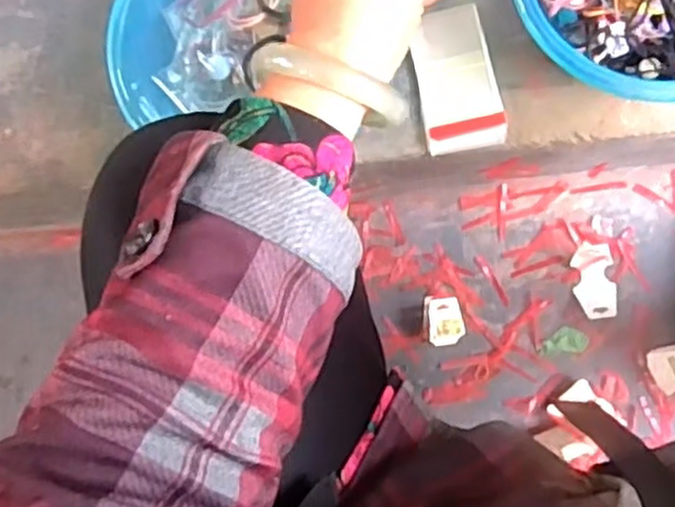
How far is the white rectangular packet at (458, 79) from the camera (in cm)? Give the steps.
Opposite edges: (441, 9), (470, 150)
Actual span ≈ 12.3 cm
Apparent span = √((470 - 441)² + (150 - 9)²) = 144 px
Focal length ≈ 750 px
Distance = focal length · actual span / apparent span = 750 · 12.3 / 144 = 64.1 cm
